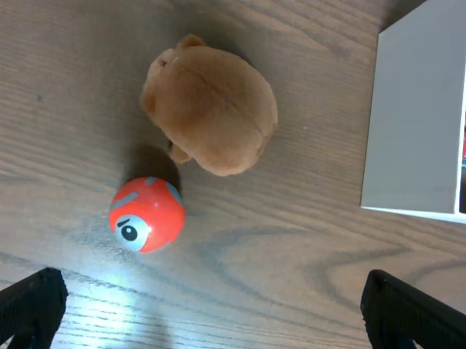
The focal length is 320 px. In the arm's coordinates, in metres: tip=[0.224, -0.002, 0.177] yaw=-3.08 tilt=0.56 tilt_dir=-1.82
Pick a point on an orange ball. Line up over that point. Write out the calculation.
Orange ball: pixel (147, 211)
Spot straight below the gripper: (171, 234)
Offset right in the picture ≈ -0.018 m
Offset up in the picture ≈ 0.017 m
Picture right, in the arm's axes = (cos(yaw), sin(yaw)) = (cos(-3.08), sin(-3.08)) = (-0.998, -0.062)
Picture up, in the arm's axes = (-sin(yaw), cos(yaw)) = (0.062, -0.998)
Move = offset right × picture right + offset up × picture up = -0.018 × (-0.998, -0.062) + 0.017 × (0.062, -0.998) = (0.019, -0.016) m
Target = tip + move = (0.224, -0.002) + (0.019, -0.016) = (0.243, -0.018) m
Length of the move = √(0.019² + (-0.016)²) = 0.025 m
Lined up already (within 0.02 m)? 0.025 ≥ 0.02, so no
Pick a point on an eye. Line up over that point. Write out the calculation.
Eye: pixel (132, 232)
Spot straight below the gripper: (171, 234)
Offset right in the picture ≈ -0.028 m
Offset up in the picture ≈ 0.003 m
Picture right, in the arm's axes = (cos(yaw), sin(yaw)) = (cos(-3.08), sin(-3.08)) = (-0.998, -0.062)
Picture up, in the arm's axes = (-sin(yaw), cos(yaw)) = (0.062, -0.998)
Move = offset right × picture right + offset up × picture up = -0.028 × (-0.998, -0.062) + 0.003 × (0.062, -0.998) = (0.028, -0.001) m
Target = tip + move = (0.224, -0.002) + (0.028, -0.001) = (0.252, -0.003) m
Length of the move = √(0.028² + (-0.001)²) = 0.028 m
Lined up already (within 0.02 m)? 0.028 ≥ 0.02, so no
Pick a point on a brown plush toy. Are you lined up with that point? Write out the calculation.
Brown plush toy: pixel (208, 98)
Spot straight below the gripper: (171, 234)
Offset right in the picture ≈ 0.021 m
Offset up in the picture ≈ 0.095 m
Picture right, in the arm's axes = (cos(yaw), sin(yaw)) = (cos(-3.08), sin(-3.08)) = (-0.998, -0.062)
Picture up, in the arm's axes = (-sin(yaw), cos(yaw)) = (0.062, -0.998)
Move = offset right × picture right + offset up × picture up = 0.021 × (-0.998, -0.062) + 0.095 × (0.062, -0.998) = (-0.015, -0.096) m
Target = tip + move = (0.224, -0.002) + (-0.015, -0.096) = (0.209, -0.098) m
Length of the move = √((-0.015)² + (-0.096)²) = 0.097 m
Lined up (within 0.02 m)? 0.097 ≥ 0.02, so no
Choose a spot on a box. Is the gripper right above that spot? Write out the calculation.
Box: pixel (416, 184)
Spot straight below the gripper: (171, 234)
Offset right in the picture ≈ 0.190 m
Offset up in the picture ≈ 0.039 m
Picture right, in the arm's axes = (cos(yaw), sin(yaw)) = (cos(-3.08), sin(-3.08)) = (-0.998, -0.062)
Picture up, in the arm's axes = (-sin(yaw), cos(yaw)) = (0.062, -0.998)
Move = offset right × picture right + offset up × picture up = 0.190 × (-0.998, -0.062) + 0.039 × (0.062, -0.998) = (-0.187, -0.051) m
Target = tip + move = (0.224, -0.002) + (-0.187, -0.051) = (0.037, -0.053) m
Length of the move = √((-0.187)² + (-0.051)²) = 0.194 m
Lined up (within 0.02 m)? 0.194 ≥ 0.02, so no
